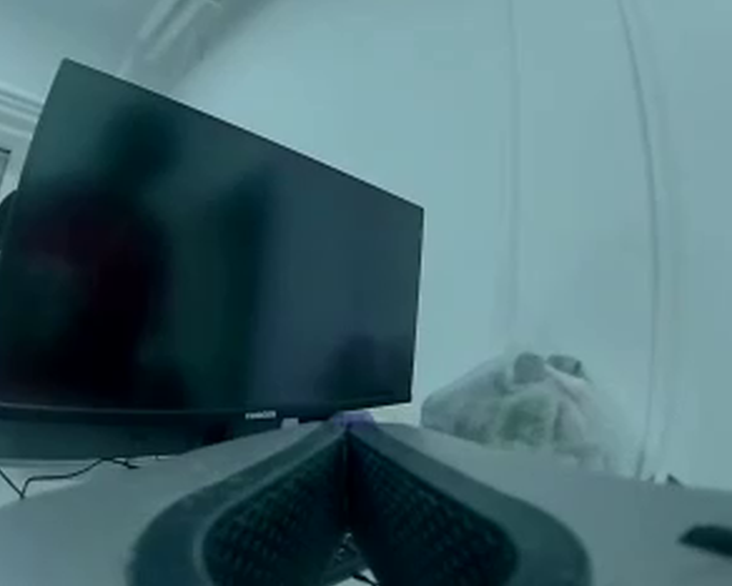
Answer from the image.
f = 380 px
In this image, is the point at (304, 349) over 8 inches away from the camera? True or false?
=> True
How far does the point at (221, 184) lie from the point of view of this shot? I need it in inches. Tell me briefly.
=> It's roughly 16.4 inches from the lens.
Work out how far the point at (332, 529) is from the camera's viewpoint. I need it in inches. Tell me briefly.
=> Roughly 3.9 inches.
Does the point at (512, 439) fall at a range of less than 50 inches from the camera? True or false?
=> True
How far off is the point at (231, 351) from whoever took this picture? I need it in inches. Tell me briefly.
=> Its depth is about 17.2 inches.
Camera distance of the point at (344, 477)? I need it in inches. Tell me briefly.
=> That's 4.2 inches.
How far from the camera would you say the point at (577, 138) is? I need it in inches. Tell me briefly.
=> Depth: 28.7 inches.
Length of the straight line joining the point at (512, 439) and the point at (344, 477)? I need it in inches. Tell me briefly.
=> approx 20.7 inches
